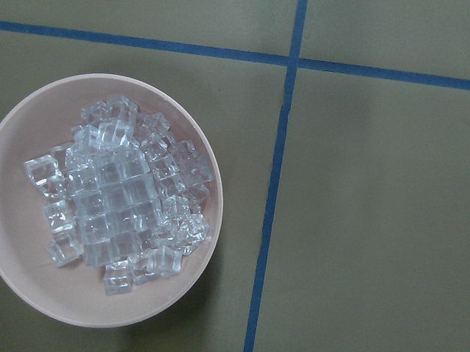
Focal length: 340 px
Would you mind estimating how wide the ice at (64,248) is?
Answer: 2.8 cm.
